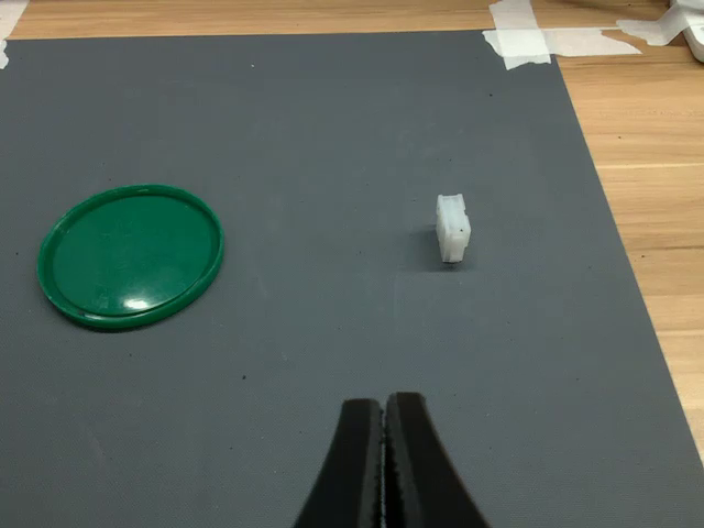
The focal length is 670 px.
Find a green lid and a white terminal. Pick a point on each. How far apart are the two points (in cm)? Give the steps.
Green lid: pixel (135, 252), depth ≈ 33.2 cm
White terminal: pixel (453, 230), depth ≈ 31.5 cm
Gap in the image plane ≈ 15.5 cm
Depth gap = 33.2 − 31.5 = 1.7 cm
Straight-line distance = √(gap in the image plane² + depth gap²) = √(15.5² + 1.7²) = 15.6 cm
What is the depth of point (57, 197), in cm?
35.9
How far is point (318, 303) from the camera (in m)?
0.317
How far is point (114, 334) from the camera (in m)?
0.306
